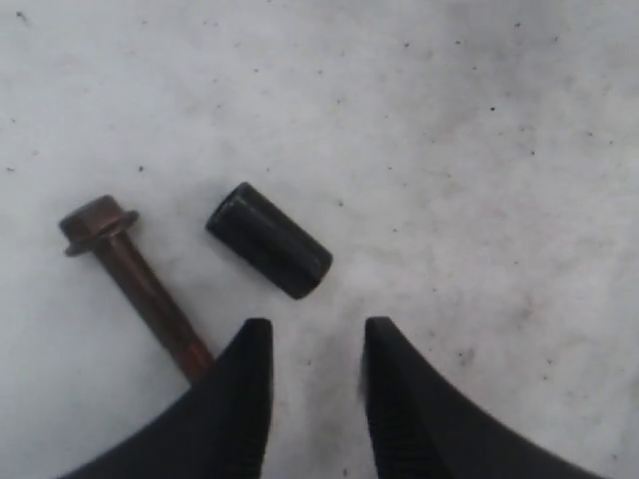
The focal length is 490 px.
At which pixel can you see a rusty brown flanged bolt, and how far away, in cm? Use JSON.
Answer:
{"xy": [135, 274], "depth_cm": 13.5}

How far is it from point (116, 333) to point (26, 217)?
42 millimetres

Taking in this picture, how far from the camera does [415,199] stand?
0.16 metres

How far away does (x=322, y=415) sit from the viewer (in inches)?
6.54

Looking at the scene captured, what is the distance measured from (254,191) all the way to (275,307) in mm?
40

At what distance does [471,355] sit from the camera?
0.17 metres

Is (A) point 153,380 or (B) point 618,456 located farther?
(B) point 618,456

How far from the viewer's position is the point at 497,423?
7.5 cm

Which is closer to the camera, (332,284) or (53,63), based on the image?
(53,63)

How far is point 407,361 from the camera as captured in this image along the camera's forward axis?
94 millimetres

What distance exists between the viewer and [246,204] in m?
0.14

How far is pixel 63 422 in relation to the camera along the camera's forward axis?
149 millimetres

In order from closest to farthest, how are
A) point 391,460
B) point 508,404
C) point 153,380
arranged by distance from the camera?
point 391,460
point 153,380
point 508,404

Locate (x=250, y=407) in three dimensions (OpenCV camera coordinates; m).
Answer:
(-0.012, 0.033, 0.085)

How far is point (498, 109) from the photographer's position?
0.524 ft

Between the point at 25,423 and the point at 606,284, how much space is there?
0.20 meters

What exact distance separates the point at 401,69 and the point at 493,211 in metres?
0.06

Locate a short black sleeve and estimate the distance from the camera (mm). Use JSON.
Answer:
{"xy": [270, 239], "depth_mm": 137}

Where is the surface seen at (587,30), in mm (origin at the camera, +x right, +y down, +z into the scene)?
(87, -61, 161)
